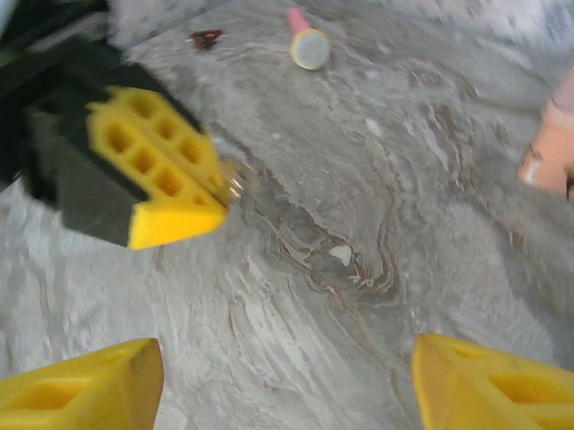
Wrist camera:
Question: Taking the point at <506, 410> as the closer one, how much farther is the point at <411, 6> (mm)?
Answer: About 535 millimeters.

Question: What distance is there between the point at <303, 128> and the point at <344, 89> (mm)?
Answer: About 90 millimeters.

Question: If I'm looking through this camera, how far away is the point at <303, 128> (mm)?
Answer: About 459 millimeters.

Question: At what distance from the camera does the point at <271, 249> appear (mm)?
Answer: About 358 millimeters.

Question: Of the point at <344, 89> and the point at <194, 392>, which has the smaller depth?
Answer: The point at <194, 392>.

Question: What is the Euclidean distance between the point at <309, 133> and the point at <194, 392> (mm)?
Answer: About 297 millimeters.

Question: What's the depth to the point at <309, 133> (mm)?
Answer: About 452 millimeters.

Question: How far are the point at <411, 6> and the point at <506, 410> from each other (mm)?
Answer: About 662 millimeters.

